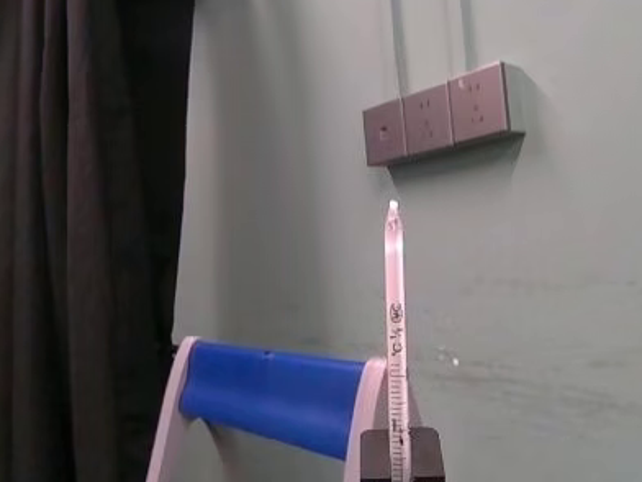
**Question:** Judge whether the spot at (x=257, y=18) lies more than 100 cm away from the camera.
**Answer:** Yes.

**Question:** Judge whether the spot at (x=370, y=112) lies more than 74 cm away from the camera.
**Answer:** Yes.

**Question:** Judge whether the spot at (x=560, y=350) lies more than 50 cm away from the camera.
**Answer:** Yes.

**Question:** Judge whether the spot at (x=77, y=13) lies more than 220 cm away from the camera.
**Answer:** No.

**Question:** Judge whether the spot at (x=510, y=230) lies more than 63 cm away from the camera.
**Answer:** Yes.

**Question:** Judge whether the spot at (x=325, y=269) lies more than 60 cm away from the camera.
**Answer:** Yes.

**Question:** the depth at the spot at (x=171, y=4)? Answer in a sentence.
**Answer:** The spot at (x=171, y=4) is at a depth of 137.1 cm.

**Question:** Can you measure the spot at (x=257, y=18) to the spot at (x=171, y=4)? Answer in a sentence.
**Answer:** A straight line from the spot at (x=257, y=18) to the spot at (x=171, y=4) would be 22.6 cm long.

